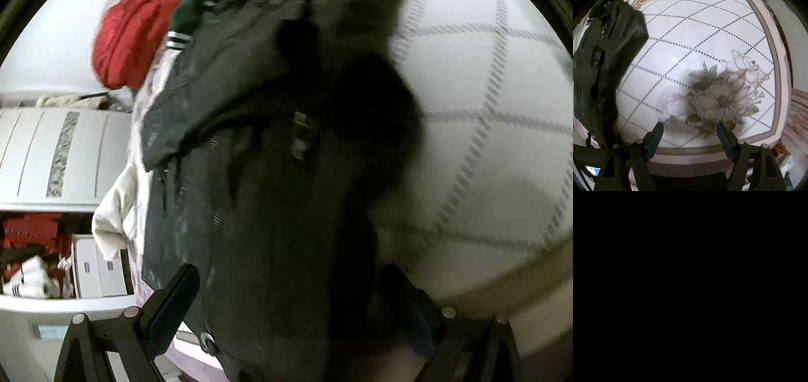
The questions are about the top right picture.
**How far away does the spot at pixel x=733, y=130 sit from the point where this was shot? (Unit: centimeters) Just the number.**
17.8

